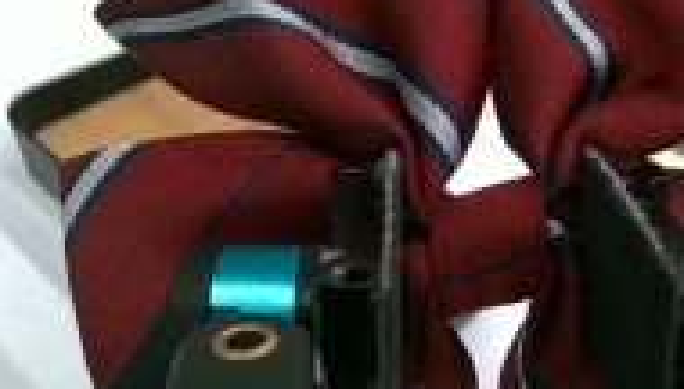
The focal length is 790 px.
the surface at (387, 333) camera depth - 7.3 cm
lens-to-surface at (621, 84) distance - 9.1 cm
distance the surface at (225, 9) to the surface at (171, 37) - 0.8 cm
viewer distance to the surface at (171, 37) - 9.3 cm
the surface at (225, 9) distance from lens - 8.9 cm
